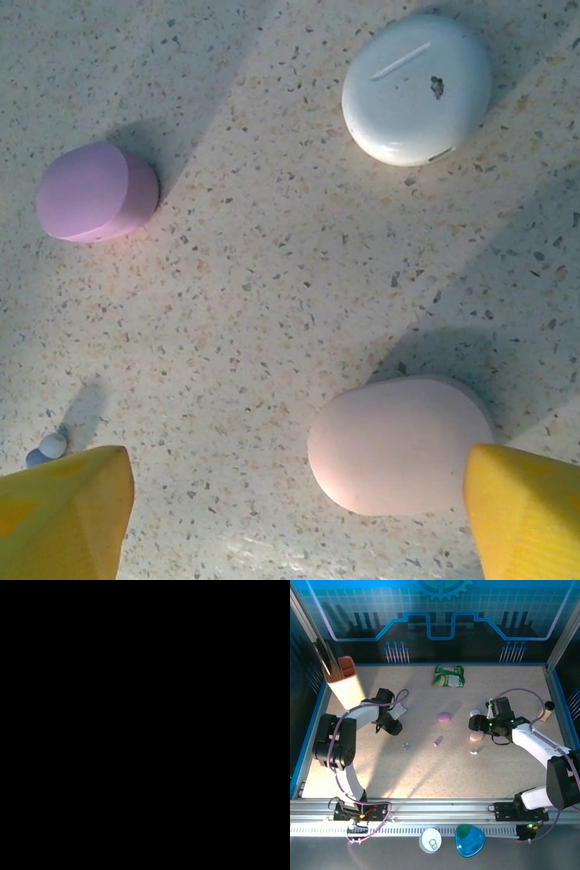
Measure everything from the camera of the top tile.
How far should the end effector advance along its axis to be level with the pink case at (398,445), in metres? 0.04m.
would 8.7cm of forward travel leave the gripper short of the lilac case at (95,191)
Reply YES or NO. YES.
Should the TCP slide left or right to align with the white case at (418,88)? Right.
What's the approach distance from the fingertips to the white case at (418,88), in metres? 0.10m.
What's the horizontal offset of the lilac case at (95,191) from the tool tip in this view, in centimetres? Left: 9cm.
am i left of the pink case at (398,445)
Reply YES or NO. YES.
